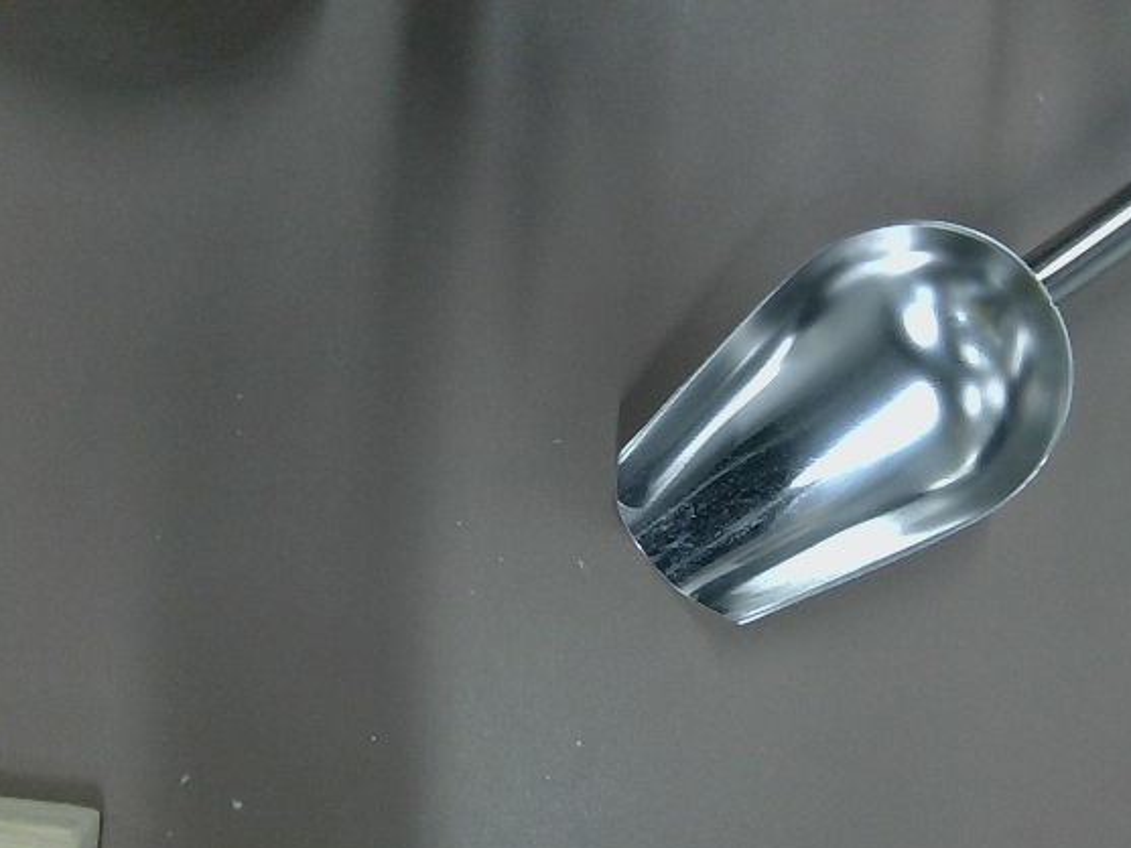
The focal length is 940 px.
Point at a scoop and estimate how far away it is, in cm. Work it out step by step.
Location: (857, 447)
Edges: (915, 224), (1035, 473)
Size in the image = √((1035 - 915)² + (473 - 224)²) = 276 px
True size ≈ 8.5 cm
Depth = focal length · true size / size in the image = 940 · 8.5 / 276 = 28.9 cm
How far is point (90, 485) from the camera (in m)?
0.308
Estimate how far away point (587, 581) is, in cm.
32.3
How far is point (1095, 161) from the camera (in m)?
0.323
